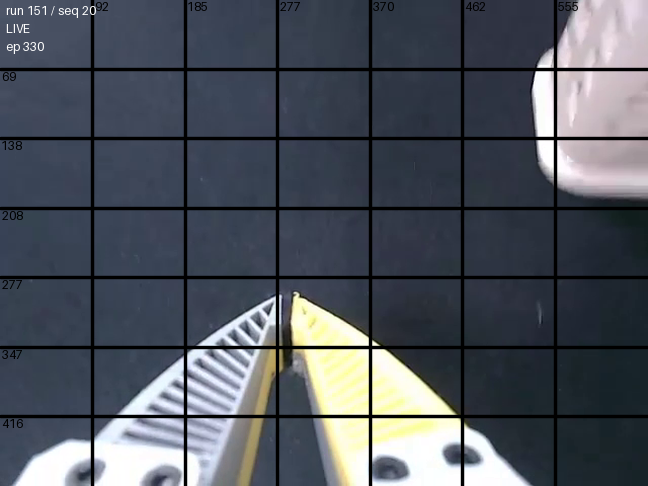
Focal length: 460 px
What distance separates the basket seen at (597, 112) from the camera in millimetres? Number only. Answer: 160
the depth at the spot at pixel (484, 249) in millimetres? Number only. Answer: 176
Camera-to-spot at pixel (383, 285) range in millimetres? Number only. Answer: 175
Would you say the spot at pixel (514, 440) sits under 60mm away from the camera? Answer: No.
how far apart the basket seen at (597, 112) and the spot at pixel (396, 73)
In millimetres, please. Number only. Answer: 87
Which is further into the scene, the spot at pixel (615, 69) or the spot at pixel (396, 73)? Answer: spot at pixel (396, 73)
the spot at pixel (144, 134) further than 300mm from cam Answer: No.
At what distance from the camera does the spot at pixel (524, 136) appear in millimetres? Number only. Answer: 193
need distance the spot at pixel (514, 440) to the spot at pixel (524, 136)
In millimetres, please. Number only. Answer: 119
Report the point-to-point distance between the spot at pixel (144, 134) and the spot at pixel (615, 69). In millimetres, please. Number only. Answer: 189
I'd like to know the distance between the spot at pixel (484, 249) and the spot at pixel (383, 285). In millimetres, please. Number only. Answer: 41
